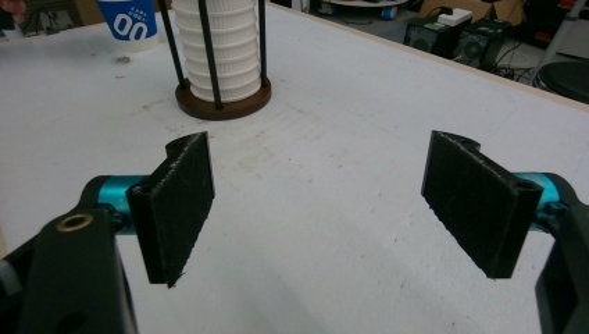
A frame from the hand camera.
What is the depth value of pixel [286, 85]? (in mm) 371 mm
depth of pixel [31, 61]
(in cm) 41 cm
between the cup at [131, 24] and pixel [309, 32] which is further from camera Pixel [309, 32]
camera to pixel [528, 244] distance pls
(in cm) 20 cm
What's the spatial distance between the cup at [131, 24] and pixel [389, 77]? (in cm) 36 cm
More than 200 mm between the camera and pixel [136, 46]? Yes
